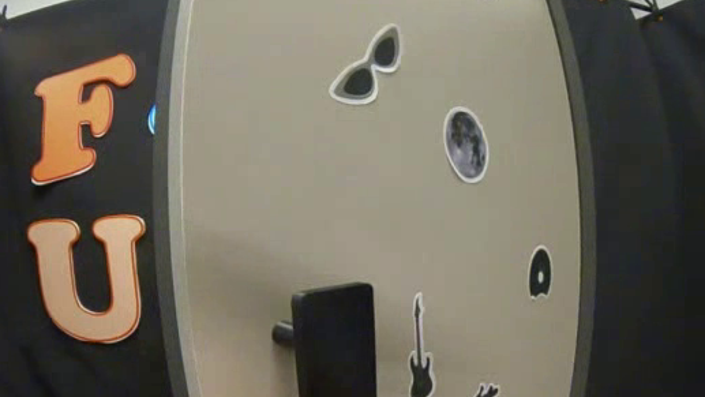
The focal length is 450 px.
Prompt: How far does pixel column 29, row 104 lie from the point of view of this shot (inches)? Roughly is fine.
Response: 33 in

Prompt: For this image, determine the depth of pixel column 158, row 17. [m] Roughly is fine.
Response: 0.87 m

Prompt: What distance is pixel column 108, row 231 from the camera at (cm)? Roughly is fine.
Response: 81 cm

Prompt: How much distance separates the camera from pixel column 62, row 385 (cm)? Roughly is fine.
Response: 75 cm

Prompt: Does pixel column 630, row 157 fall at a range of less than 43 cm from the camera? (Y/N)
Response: N

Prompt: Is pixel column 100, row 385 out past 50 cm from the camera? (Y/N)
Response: Y

